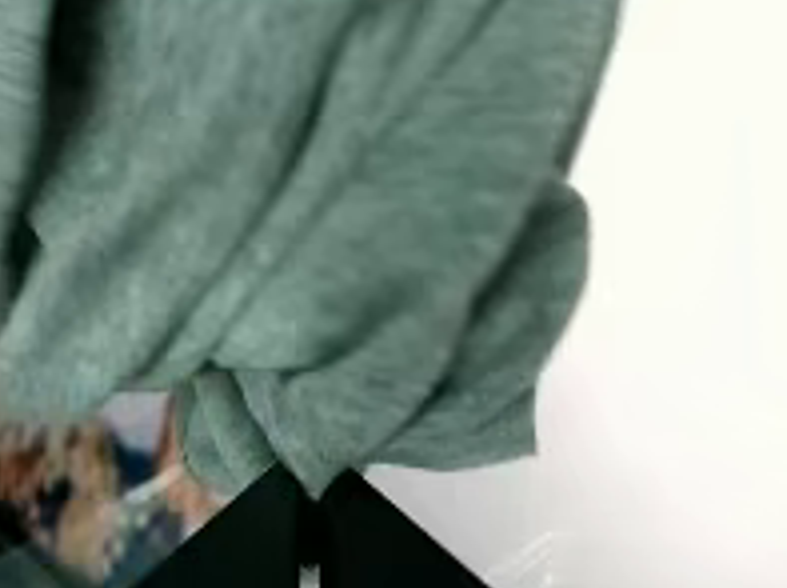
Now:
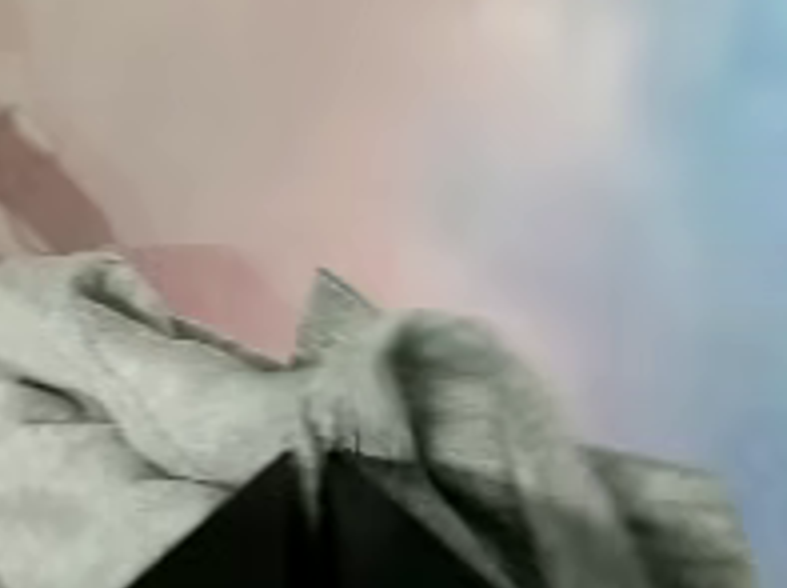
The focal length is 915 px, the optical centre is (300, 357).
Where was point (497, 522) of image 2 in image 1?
on the gripper
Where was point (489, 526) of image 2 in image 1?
on the gripper
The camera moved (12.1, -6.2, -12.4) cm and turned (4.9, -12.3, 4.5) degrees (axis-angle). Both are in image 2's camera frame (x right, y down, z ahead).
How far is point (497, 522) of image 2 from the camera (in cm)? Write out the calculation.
Match in image 1: it moves with the camera, so can't triangulate
Depth ≈ 11.8 cm
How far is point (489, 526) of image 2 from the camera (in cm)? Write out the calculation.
Match in image 1: it moves with the camera, so can't triangulate
Depth ≈ 11.8 cm
